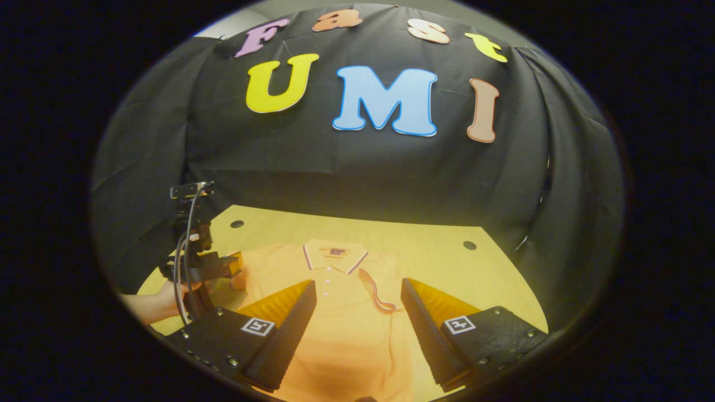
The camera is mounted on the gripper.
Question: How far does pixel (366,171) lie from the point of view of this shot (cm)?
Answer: 61.6

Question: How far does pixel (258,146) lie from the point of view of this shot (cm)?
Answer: 59.2

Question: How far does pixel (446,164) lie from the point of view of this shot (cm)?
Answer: 58.3

